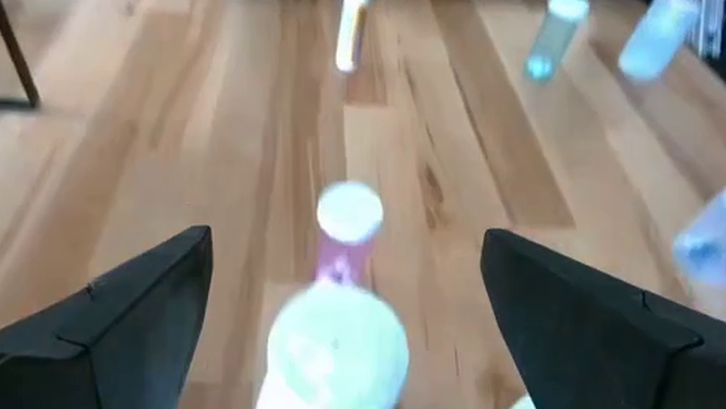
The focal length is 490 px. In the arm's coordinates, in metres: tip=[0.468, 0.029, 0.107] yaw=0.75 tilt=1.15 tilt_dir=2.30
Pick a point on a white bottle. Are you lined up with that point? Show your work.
White bottle: pixel (333, 352)
Spot straight below the gripper: (344, 323)
Error right in the image: about -0.003 m
Error up in the image: about -0.008 m
Image right, in the arm's axes = (cos(yaw), sin(yaw)) = (cos(0.75), sin(0.75)) = (0.732, 0.682)
Image up, in the arm's axes = (-sin(yaw), cos(yaw)) = (-0.682, 0.732)
Move = error right * image right + error up * image up = -0.003 * (0.732, 0.682) + (-0.008) * (-0.682, 0.732) = (0.003, -0.008) m
Goal = tip + move = (0.468, 0.029) + (0.003, -0.008) = (0.471, 0.021) m
Distance to move = sqrt(0.003^2 + (-0.008)^2) = 0.009 m
Lined up (within 0.02 m)? 0.009 < 0.02, so yes
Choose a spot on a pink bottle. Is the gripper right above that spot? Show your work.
Pink bottle: pixel (346, 231)
Spot straight below the gripper: (344, 323)
Error right in the image: about 0.006 m
Error up in the image: about 0.056 m
Image right, in the arm's axes = (cos(yaw), sin(yaw)) = (cos(0.75), sin(0.75)) = (0.732, 0.682)
Image up, in the arm's axes = (-sin(yaw), cos(yaw)) = (-0.682, 0.732)
Move = error right * image right + error up * image up = 0.006 * (0.732, 0.682) + 0.056 * (-0.682, 0.732) = (-0.034, 0.045) m
Goal = tip + move = (0.468, 0.029) + (-0.034, 0.045) = (0.434, 0.074) m
Distance to move = sqrt((-0.034)^2 + 0.045^2) = 0.056 m
Lined up (within 0.02 m)? 0.056 >= 0.02, so no
